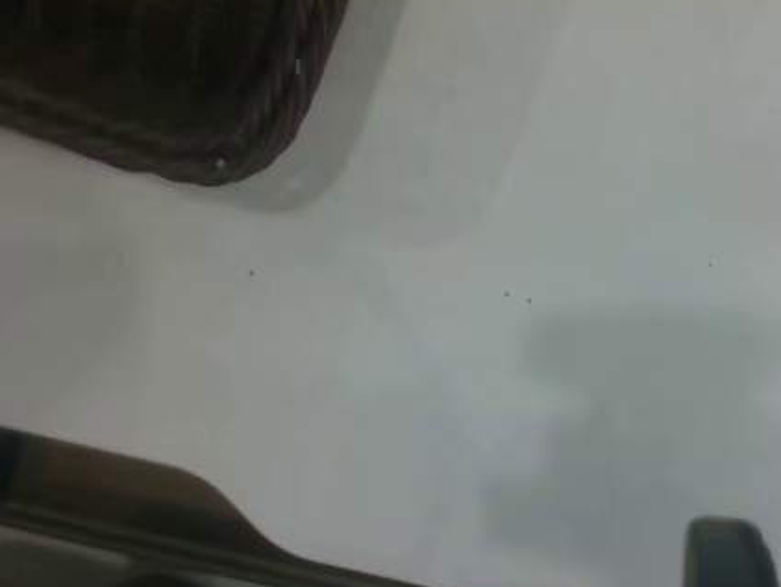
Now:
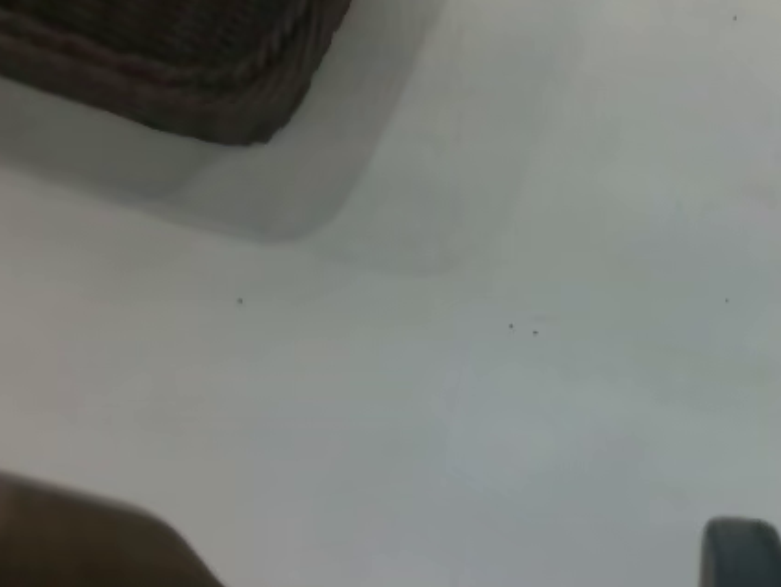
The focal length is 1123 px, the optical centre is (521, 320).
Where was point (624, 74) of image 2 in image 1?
[618, 14]
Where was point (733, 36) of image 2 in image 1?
out of view
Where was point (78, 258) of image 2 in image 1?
[93, 233]
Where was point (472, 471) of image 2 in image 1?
[473, 433]
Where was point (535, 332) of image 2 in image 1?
[528, 300]
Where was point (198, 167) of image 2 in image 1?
hidden
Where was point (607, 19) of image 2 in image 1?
out of view
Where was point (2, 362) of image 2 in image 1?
[40, 339]
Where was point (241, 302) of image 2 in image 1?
[252, 276]
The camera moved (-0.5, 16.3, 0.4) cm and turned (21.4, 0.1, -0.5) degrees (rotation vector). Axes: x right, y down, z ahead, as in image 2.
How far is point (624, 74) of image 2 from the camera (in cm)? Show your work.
In image 1: (618, 14)
Lens distortion: small
Corrected for the turn = (618, 14) rotated by (-21.4, -0.1, 0.5) degrees = (614, 442)
Parallax in y = 442 - 74 = 368 px
Pixels from centre = 442 - 320 = 122 px
Depth = (focal length · move down - pixels from centre · move ahead) / parallax = (1123 · 16.3 - 122 · 0.4) / 368 = (18304.9 - 48.8) / 368 = 18256.1 / 368 = 49.6 cm
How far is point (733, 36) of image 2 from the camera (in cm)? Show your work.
In image 1: out of view, so can't triangulate
Estimated depth ≈ 50.6 cm
